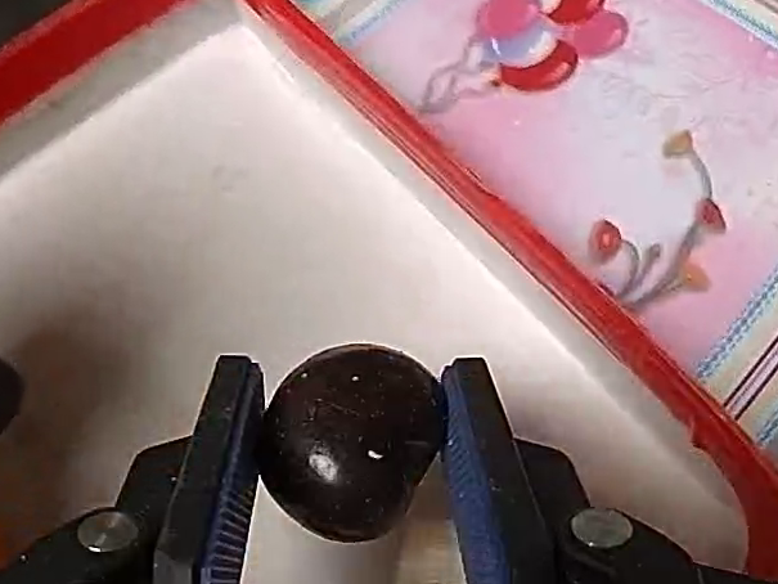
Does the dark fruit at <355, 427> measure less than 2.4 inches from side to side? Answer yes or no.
yes
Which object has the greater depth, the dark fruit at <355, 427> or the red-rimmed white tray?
red-rimmed white tray
